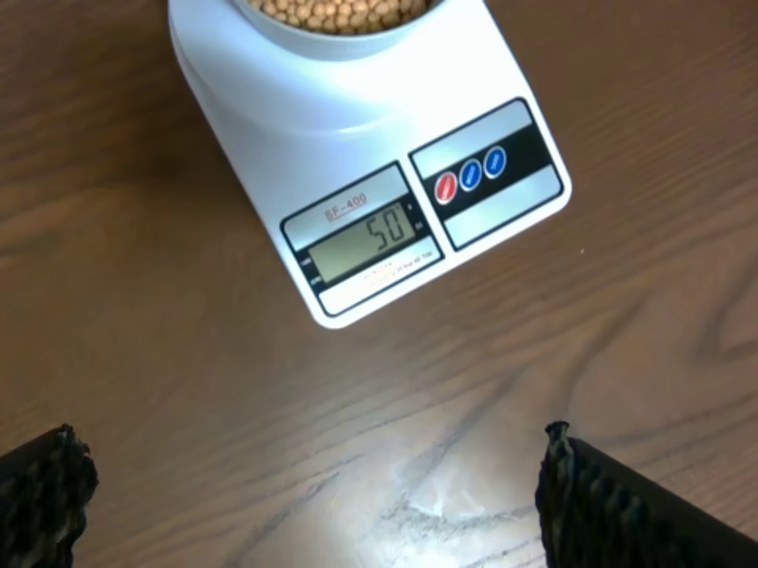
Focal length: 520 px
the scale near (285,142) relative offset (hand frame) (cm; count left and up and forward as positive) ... [1.7, 2.5, 18.3]
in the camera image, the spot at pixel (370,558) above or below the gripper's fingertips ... below
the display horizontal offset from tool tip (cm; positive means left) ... -2.7
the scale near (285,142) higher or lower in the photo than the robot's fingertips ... higher
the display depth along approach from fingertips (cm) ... 17.0
